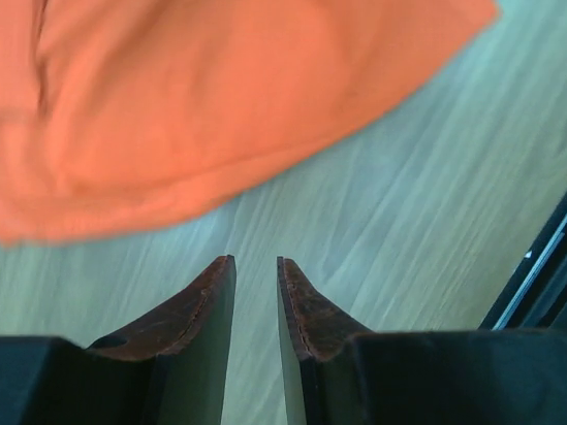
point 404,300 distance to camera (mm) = 258
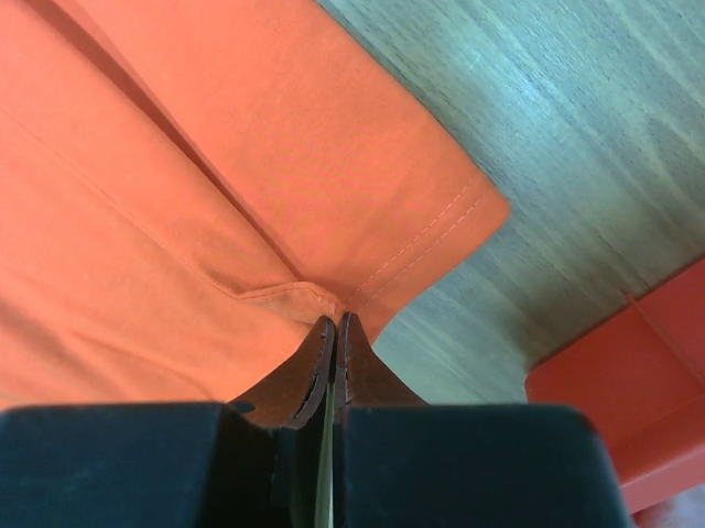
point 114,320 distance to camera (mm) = 210
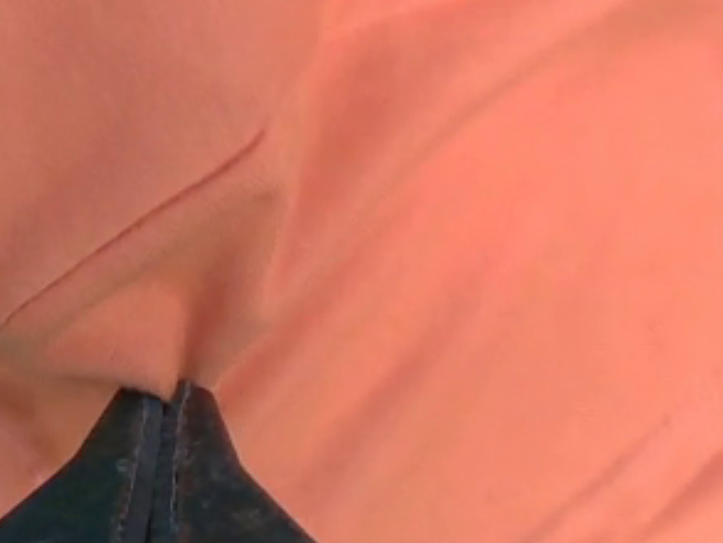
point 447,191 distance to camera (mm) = 185
